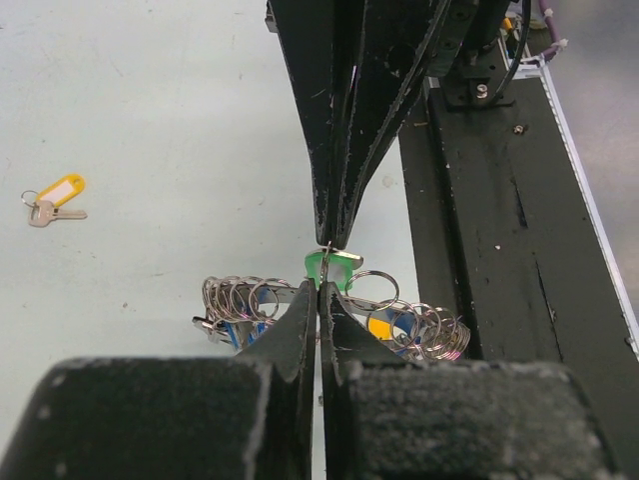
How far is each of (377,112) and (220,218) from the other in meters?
0.265

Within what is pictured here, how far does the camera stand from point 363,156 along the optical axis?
0.435ft

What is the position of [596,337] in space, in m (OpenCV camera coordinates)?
(0.217, 0.075, 0.306)

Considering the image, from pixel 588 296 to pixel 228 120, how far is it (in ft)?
1.223

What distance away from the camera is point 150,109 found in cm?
41.6

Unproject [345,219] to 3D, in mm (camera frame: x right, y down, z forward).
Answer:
(9, -9, 150)

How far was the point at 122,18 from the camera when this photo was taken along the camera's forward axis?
476 mm

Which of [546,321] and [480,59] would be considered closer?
[546,321]

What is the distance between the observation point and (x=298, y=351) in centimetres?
8.2

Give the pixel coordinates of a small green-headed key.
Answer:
(329,266)

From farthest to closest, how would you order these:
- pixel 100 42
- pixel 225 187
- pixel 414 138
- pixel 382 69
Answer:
1. pixel 100 42
2. pixel 414 138
3. pixel 225 187
4. pixel 382 69

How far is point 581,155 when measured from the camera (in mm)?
376

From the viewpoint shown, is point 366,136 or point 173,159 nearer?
point 366,136

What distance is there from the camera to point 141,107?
1.371 feet

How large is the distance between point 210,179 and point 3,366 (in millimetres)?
229

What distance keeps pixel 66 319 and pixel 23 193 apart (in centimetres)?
13.7

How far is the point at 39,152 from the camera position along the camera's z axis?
39.7 centimetres

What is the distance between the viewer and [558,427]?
1.23 inches
